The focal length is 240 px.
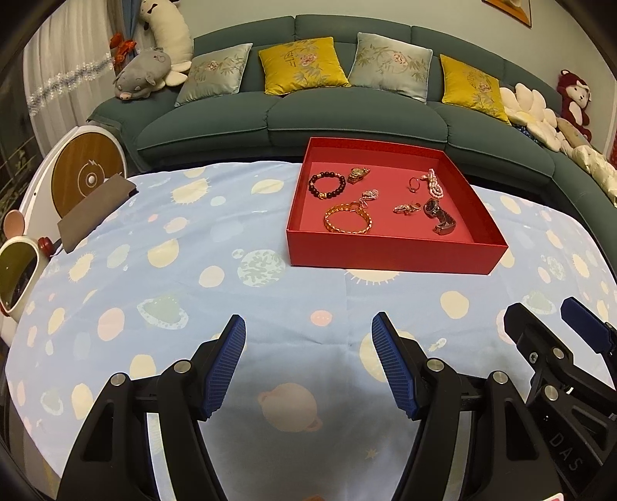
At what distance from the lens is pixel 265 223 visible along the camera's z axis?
0.30m

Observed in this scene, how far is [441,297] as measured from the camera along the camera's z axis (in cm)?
21.7

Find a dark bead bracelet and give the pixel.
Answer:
(327, 186)

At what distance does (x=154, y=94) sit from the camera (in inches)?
34.41

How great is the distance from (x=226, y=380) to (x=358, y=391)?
11.9 cm

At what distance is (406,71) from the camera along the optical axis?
84.3 cm

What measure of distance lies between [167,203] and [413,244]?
1.208 ft

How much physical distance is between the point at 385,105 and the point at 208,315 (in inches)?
37.56

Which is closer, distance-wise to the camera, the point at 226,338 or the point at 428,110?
the point at 226,338

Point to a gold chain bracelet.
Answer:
(347, 223)

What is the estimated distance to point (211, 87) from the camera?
951 mm

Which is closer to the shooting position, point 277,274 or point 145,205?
point 277,274

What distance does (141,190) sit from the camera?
382mm

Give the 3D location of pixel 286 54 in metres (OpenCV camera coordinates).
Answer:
(-0.119, -1.050, 0.891)

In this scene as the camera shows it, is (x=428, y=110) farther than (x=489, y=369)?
Yes

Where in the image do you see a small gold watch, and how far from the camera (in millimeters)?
(358, 174), 349 millimeters

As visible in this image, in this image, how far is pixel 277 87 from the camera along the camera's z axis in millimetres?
930

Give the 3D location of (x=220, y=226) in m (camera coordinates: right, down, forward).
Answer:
(-0.116, -0.042, 0.296)

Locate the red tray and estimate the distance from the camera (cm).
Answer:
(390, 256), 22.4 cm

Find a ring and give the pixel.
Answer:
(413, 185)

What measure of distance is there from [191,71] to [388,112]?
1.18 meters

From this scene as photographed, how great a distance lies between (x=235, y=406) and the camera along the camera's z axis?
6.20 inches

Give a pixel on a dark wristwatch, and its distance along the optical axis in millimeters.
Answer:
(440, 216), 294 millimeters
